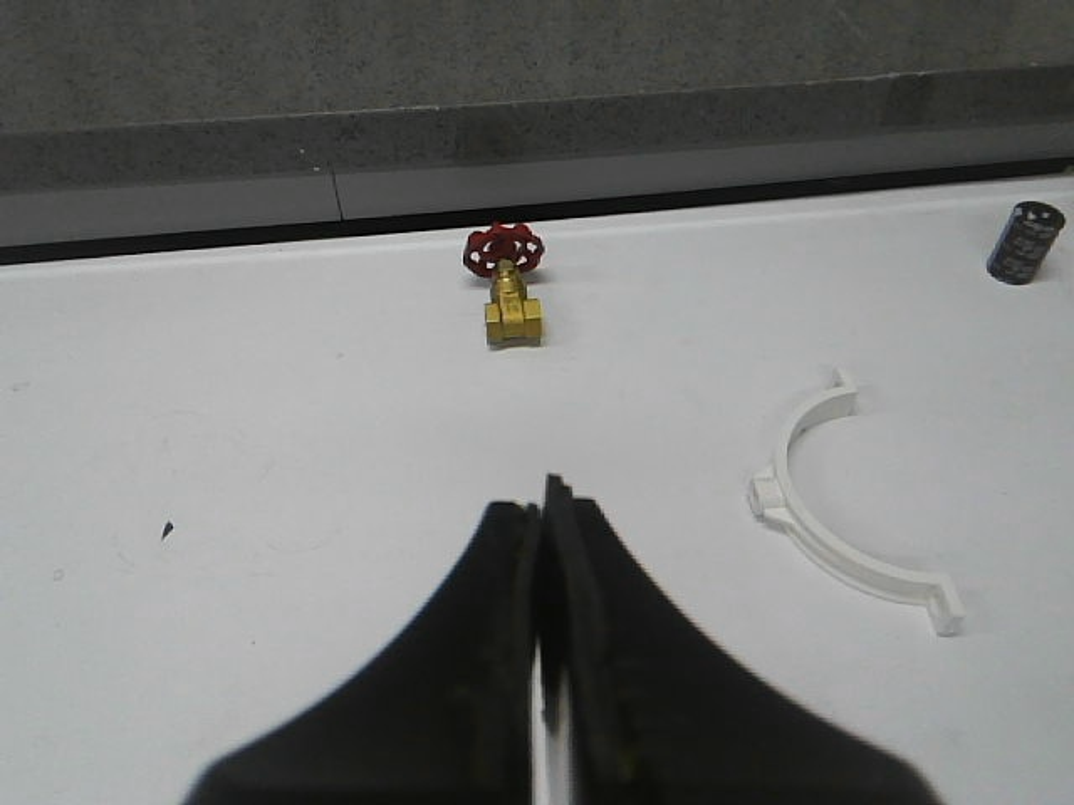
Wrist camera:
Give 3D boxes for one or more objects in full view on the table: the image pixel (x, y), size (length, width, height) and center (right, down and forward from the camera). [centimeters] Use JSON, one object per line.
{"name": "brass valve", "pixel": [500, 254], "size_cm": [7.3, 5.2, 3.8], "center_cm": [-2.3, -7.3, 50.7]}

